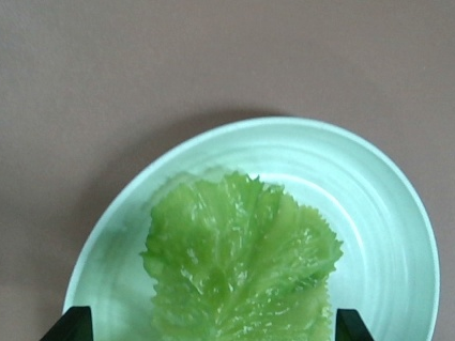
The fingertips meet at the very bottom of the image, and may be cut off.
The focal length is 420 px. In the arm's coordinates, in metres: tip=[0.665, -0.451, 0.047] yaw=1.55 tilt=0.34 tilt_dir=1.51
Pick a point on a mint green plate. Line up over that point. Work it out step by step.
Mint green plate: at (384, 277)
Spot straight below the gripper: (197, 305)
Offset right in the image: about 0.112 m
Offset up in the image: about -0.006 m, ignoring height (the point only appears above the landing spot because of the viewpoint)
Image right, in the arm's axes = (cos(yaw), sin(yaw)) = (cos(1.55), sin(1.55)) = (0.021, 1.000)
Image up, in the arm's axes = (-sin(yaw), cos(yaw)) = (-1.000, 0.021)
Move = offset right * image right + offset up * image up = 0.112 * (0.021, 1.000) + (-0.006) * (-1.000, 0.021) = (0.008, 0.112) m
New position = tip + move = (0.665, -0.451) + (0.008, 0.112) = (0.673, -0.339) m
Length of the move = sqrt(0.008^2 + 0.112^2) = 0.112 m
Already lined up (within 0.02 m)? 0.112 >= 0.02, so no
